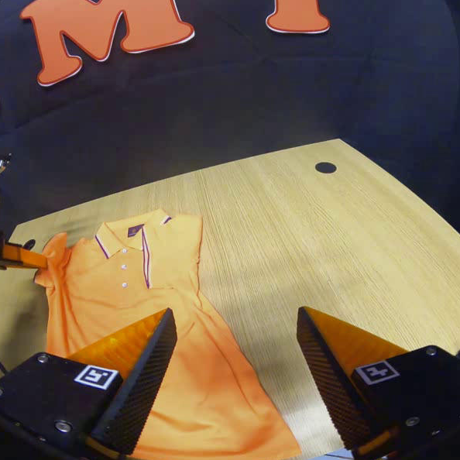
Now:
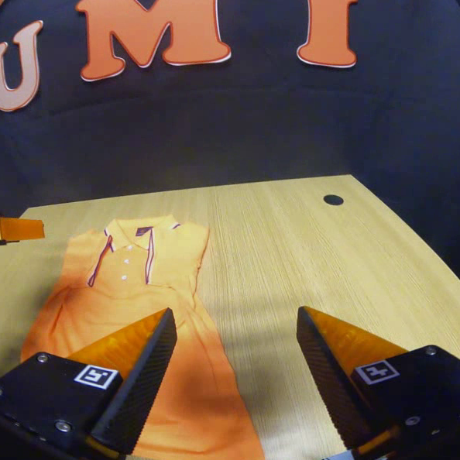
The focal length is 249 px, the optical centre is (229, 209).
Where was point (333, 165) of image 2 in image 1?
[320, 131]
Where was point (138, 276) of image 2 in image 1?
[138, 281]
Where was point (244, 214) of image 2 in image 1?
[235, 197]
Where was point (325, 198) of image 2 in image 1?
[317, 167]
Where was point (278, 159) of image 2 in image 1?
[261, 134]
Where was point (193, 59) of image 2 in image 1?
[155, 43]
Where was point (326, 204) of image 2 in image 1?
[319, 172]
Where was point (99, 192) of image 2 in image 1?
[84, 195]
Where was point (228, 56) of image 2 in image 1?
[191, 35]
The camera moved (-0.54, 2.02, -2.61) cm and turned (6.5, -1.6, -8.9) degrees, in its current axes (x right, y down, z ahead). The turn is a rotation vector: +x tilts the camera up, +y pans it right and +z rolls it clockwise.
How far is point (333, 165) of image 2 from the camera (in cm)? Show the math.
In image 1: (320, 131)
Lens distortion: too large to triangulate
Depth by eye ≈ 67.5 cm
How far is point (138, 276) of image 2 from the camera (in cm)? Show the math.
In image 1: (138, 281)
Lens distortion: too large to triangulate
Depth by eye ≈ 38.6 cm
